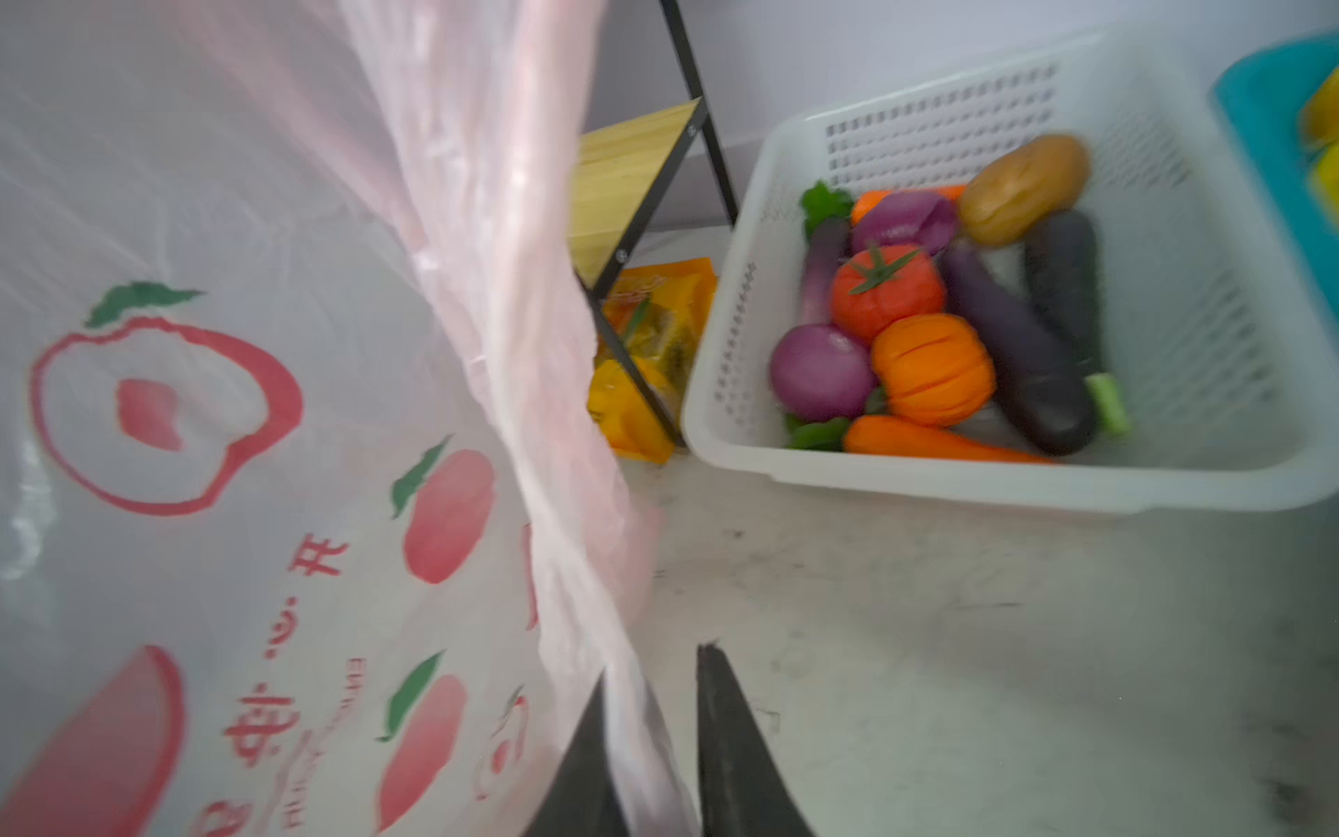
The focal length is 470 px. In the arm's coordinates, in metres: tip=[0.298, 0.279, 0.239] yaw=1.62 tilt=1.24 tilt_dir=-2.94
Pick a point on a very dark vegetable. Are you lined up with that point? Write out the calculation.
Very dark vegetable: pixel (1043, 399)
Going straight down, the gripper lands at: (830, 783)
Offset right in the image ≈ 0.162 m
Offset up in the image ≈ 0.148 m
Image right, in the arm's axes = (cos(yaw), sin(yaw)) = (cos(1.62), sin(1.62)) = (-0.049, 0.999)
Image up, in the arm's axes = (-sin(yaw), cos(yaw)) = (-0.999, -0.049)
Move = offset right × image right + offset up × image up = 0.162 × (-0.049, 0.999) + 0.148 × (-0.999, -0.049) = (-0.156, 0.155) m
New position = tip + move = (0.298, 0.279) + (-0.156, 0.155) = (0.142, 0.434) m
Length of the move = √((-0.156)² + 0.155²) = 0.220 m
Lined up (within 0.02 m)? 0.220 ≥ 0.02, so no
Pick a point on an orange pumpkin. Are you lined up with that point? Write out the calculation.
Orange pumpkin: pixel (927, 356)
Going straight down, the gripper lands at: (830, 783)
Offset right in the image ≈ 0.114 m
Offset up in the image ≈ 0.180 m
Image right, in the arm's axes = (cos(yaw), sin(yaw)) = (cos(1.62), sin(1.62)) = (-0.049, 0.999)
Image up, in the arm's axes = (-sin(yaw), cos(yaw)) = (-0.999, -0.049)
Move = offset right × image right + offset up × image up = 0.114 × (-0.049, 0.999) + 0.180 × (-0.999, -0.049) = (-0.185, 0.105) m
New position = tip + move = (0.298, 0.279) + (-0.185, 0.105) = (0.113, 0.384) m
Length of the move = √((-0.185)² + 0.105²) = 0.213 m
Lined up (within 0.02 m)? 0.213 ≥ 0.02, so no
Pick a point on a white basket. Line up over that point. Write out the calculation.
White basket: pixel (1206, 390)
Going straight down, the gripper lands at: (830, 783)
Offset right in the image ≈ 0.211 m
Offset up in the image ≈ 0.120 m
Image right, in the arm's axes = (cos(yaw), sin(yaw)) = (cos(1.62), sin(1.62)) = (-0.049, 0.999)
Image up, in the arm's axes = (-sin(yaw), cos(yaw)) = (-0.999, -0.049)
Move = offset right × image right + offset up × image up = 0.211 × (-0.049, 0.999) + 0.120 × (-0.999, -0.049) = (-0.130, 0.205) m
New position = tip + move = (0.298, 0.279) + (-0.130, 0.205) = (0.168, 0.484) m
Length of the move = √((-0.130)² + 0.205²) = 0.243 m
Lined up before moving (within 0.02 m)? 0.243 ≥ 0.02, so no
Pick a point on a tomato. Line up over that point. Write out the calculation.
Tomato: pixel (886, 286)
Going straight down, the gripper lands at: (830, 783)
Offset right in the image ≈ 0.112 m
Offset up in the image ≈ 0.248 m
Image right, in the arm's axes = (cos(yaw), sin(yaw)) = (cos(1.62), sin(1.62)) = (-0.049, 0.999)
Image up, in the arm's axes = (-sin(yaw), cos(yaw)) = (-0.999, -0.049)
Move = offset right × image right + offset up × image up = 0.112 × (-0.049, 0.999) + 0.248 × (-0.999, -0.049) = (-0.253, 0.100) m
New position = tip + move = (0.298, 0.279) + (-0.253, 0.100) = (0.045, 0.379) m
Length of the move = √((-0.253)² + 0.100²) = 0.272 m
Lined up before moving (within 0.02 m)? 0.272 ≥ 0.02, so no
